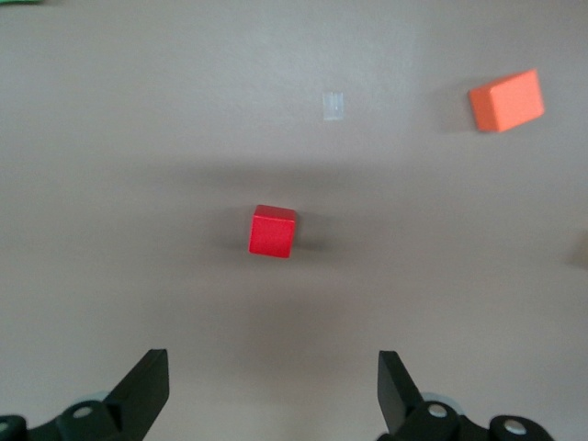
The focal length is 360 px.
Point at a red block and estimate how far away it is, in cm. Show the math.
Pixel: (272, 224)
Edge pixels: (251, 228), (293, 234)
Size in the image = √((293 − 251)² + (234 − 228)²) = 42 px
Actual size ≈ 5.0 cm
Depth = focal length × actual size / size in the image = 360 × 5.0 / 42 = 42.9 cm
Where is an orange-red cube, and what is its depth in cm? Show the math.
Pixel: (509, 101)
Edge pixels: (500, 78), (515, 126)
Size in the image = √((515 − 500)² + (126 − 78)²) = 50 px
Actual size ≈ 5.3 cm
Depth = focal length × actual size / size in the image = 360 × 5.3 / 50 = 38.2 cm
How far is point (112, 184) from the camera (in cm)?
44.7
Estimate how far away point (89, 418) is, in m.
0.100
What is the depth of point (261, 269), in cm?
48.4
